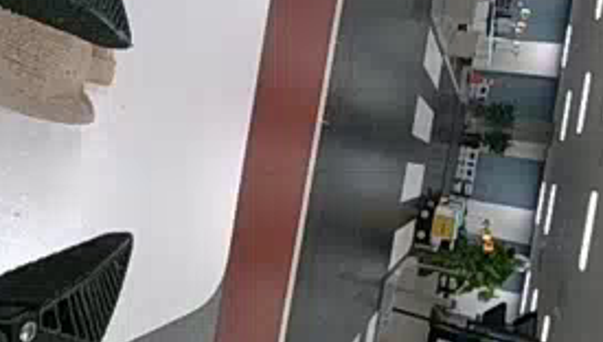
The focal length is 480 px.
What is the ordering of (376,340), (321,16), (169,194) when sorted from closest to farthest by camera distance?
1. (169,194)
2. (321,16)
3. (376,340)

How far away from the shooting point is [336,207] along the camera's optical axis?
373.8cm

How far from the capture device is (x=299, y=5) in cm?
239.9

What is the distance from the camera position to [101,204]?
0.285 metres

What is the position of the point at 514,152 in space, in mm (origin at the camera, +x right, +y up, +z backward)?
(6343, 564, -14055)

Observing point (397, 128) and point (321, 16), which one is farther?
point (397, 128)

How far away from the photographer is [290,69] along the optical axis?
7.976 ft

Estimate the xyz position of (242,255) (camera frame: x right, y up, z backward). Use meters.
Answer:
(-0.283, -0.402, -2.323)

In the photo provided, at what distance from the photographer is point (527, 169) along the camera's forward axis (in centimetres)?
1397.6

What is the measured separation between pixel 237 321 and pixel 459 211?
22.271ft

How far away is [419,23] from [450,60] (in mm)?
3634

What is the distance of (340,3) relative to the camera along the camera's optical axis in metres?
2.972

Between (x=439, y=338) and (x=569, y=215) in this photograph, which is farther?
(x=439, y=338)

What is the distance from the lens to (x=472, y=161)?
1431.3cm

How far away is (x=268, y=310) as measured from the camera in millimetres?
2765

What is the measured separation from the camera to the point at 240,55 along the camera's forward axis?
0.397m

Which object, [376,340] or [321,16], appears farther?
[376,340]

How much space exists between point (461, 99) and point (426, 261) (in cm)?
617.2

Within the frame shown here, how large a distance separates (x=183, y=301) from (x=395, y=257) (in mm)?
7060

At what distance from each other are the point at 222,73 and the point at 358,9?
3.224 meters

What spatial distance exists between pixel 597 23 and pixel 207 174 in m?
11.122

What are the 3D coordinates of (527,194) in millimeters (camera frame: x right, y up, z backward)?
(6677, -671, -14002)

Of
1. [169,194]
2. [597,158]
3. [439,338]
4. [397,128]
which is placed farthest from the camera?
[439,338]
